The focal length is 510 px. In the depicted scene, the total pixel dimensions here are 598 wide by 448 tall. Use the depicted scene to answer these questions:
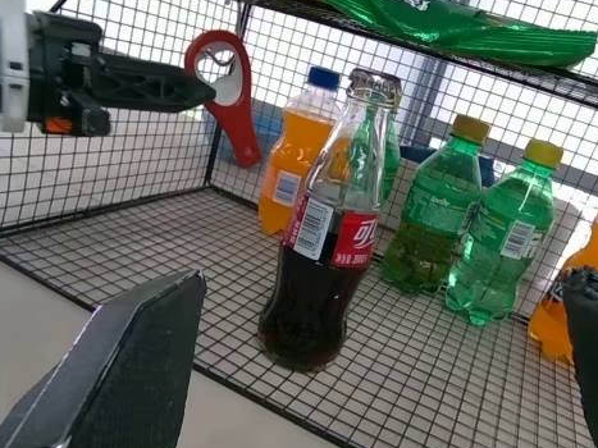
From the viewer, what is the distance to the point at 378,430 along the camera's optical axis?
0.268 meters

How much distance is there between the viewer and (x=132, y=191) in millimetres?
498

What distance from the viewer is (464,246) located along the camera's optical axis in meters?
0.429

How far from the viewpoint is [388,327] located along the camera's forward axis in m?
0.387

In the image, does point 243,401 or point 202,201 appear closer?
point 243,401

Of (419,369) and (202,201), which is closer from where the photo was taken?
(419,369)

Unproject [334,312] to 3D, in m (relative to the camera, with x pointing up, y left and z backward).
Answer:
(-0.052, -0.021, -0.291)

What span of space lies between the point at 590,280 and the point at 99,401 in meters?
0.083

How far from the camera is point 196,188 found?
0.542 m

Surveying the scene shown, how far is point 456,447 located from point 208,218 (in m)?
0.306

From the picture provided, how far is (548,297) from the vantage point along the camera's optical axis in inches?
16.60

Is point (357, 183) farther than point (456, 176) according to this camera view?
No

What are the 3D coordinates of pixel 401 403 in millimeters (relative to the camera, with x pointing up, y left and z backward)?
(-108, -62, -296)

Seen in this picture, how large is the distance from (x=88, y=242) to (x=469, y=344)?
0.986 ft

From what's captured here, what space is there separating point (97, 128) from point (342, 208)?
0.137 metres

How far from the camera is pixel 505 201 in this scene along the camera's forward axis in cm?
40.3

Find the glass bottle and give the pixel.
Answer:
(325,241)

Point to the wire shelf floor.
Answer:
(159, 265)

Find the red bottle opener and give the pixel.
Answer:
(226, 81)

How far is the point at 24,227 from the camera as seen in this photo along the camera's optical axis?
0.375 meters
